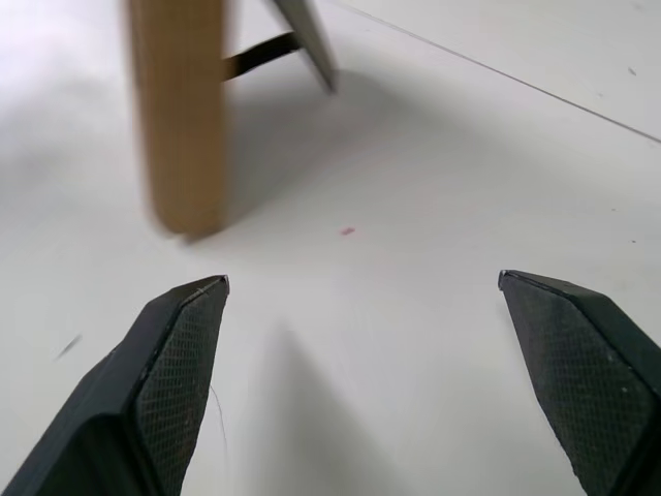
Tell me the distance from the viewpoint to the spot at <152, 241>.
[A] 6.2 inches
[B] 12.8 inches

A

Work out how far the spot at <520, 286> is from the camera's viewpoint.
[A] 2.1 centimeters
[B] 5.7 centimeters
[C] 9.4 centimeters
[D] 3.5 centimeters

C

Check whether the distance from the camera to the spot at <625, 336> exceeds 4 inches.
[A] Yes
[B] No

B

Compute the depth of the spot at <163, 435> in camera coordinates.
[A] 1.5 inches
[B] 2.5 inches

B

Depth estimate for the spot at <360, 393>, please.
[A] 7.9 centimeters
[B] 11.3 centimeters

B

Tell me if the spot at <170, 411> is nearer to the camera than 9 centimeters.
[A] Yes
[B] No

A

